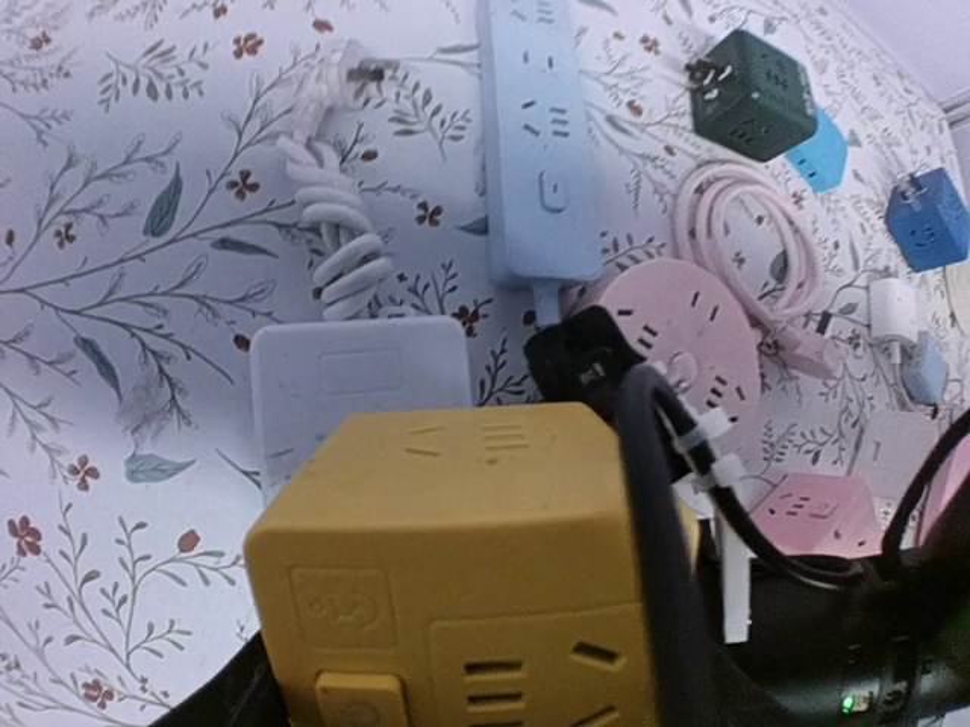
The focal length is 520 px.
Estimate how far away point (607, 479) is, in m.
0.067
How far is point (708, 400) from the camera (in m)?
0.217
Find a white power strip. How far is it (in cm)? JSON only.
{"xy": [319, 371], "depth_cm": 17.1}
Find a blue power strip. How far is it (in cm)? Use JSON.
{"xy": [540, 167], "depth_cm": 20.7}
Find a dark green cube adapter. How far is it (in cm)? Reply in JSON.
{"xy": [752, 105], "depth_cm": 22.6}
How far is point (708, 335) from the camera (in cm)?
22.1
